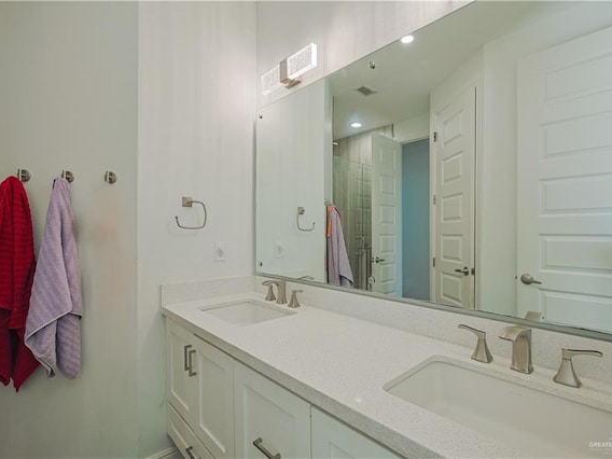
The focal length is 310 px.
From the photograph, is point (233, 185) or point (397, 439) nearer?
point (397, 439)

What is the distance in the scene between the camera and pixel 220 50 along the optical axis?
1.77 metres

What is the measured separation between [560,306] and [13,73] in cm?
242

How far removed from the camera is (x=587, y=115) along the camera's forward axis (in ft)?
2.66

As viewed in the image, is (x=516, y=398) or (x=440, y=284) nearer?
(x=516, y=398)

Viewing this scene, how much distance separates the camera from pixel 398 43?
4.13ft

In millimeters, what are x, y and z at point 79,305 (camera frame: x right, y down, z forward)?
(-1044, 349, 1405)

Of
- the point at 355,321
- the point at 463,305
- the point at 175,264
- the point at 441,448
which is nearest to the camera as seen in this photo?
the point at 441,448

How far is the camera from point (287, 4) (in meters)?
1.75

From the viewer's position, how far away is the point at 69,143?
149 cm

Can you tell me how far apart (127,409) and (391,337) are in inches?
52.2

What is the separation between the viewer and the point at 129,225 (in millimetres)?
1461

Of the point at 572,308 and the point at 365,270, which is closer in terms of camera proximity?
the point at 572,308

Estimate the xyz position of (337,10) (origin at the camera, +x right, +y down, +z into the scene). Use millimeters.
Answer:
(154, -1066, 1487)

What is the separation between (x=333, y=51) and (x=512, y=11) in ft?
2.59

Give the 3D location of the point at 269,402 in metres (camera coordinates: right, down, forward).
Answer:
(-0.10, 0.50, 0.88)

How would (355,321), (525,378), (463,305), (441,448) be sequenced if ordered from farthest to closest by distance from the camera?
(355,321) > (463,305) > (525,378) > (441,448)

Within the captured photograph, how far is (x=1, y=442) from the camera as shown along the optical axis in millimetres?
1488

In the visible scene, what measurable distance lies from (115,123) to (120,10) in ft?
1.80

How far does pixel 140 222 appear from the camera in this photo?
4.78 ft

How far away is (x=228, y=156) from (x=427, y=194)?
1.15m

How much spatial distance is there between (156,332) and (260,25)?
189cm

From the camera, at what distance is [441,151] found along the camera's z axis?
3.82 feet
